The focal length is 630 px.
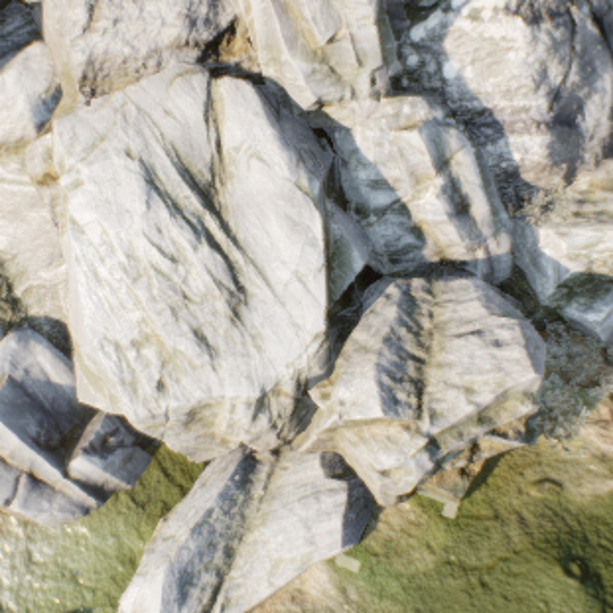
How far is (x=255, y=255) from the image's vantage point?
34.5ft

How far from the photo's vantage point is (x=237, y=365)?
416 inches

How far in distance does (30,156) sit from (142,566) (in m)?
7.65

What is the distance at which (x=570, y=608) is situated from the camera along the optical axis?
392 inches

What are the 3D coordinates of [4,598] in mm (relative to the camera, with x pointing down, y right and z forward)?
(5521, -5734, 11356)

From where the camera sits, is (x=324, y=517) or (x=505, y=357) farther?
(x=324, y=517)

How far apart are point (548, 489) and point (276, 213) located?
6.34 metres

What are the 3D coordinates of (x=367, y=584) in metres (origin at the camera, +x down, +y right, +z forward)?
(4.53, 0.91, 10.70)

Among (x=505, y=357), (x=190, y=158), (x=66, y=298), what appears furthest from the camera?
(x=66, y=298)

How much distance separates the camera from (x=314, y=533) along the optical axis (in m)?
11.0

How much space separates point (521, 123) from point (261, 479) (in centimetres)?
789

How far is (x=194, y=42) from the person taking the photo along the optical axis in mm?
10470

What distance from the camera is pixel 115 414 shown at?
471 inches

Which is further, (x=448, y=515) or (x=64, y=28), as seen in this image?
(x=448, y=515)

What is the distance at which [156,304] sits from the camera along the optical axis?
407 inches

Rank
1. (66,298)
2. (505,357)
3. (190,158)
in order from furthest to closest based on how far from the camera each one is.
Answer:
(66,298) → (190,158) → (505,357)

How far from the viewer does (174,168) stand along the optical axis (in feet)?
34.2

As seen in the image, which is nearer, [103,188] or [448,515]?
[103,188]

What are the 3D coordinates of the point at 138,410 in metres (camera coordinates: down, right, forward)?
(1.80, -2.95, 10.67)

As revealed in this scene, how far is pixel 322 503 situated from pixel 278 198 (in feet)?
17.4

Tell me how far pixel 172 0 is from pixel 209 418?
7.27m

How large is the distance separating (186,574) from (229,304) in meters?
4.75

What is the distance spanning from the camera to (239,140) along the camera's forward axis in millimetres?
10511
